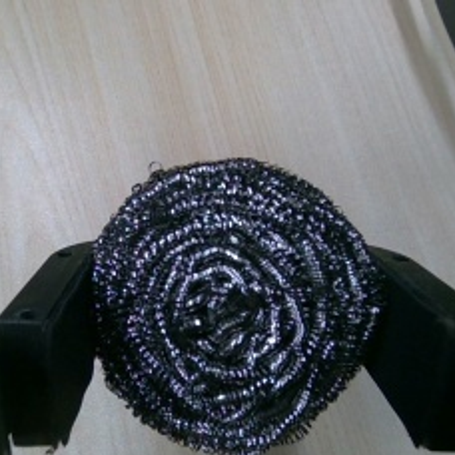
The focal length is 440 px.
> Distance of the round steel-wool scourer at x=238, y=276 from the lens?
67 mm.
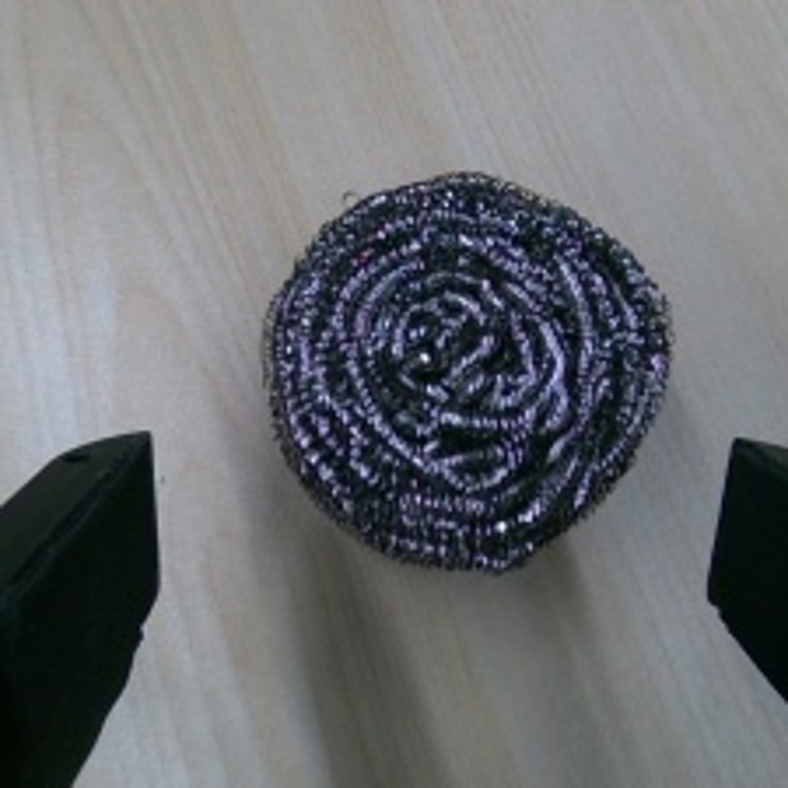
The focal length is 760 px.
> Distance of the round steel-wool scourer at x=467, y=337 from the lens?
104 mm.
